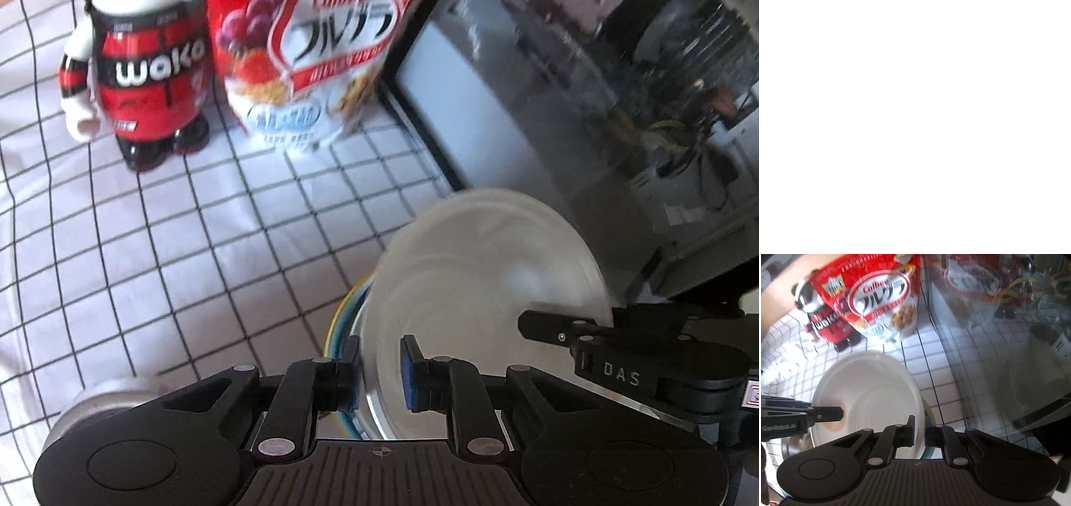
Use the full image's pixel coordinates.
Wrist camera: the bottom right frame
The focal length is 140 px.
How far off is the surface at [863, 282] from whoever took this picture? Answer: In this image, the depth of the surface at [863, 282] is roughly 8.8 inches.
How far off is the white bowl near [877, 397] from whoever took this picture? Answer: In this image, the depth of the white bowl near [877, 397] is roughly 6.1 inches.
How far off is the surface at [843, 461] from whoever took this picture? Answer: In this image, the depth of the surface at [843, 461] is roughly 2.0 inches.
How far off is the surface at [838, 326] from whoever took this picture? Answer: In this image, the depth of the surface at [838, 326] is roughly 11.3 inches.
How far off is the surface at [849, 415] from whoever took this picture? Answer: In this image, the depth of the surface at [849, 415] is roughly 6.3 inches.
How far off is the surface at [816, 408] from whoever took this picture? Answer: In this image, the depth of the surface at [816, 408] is roughly 4.7 inches.
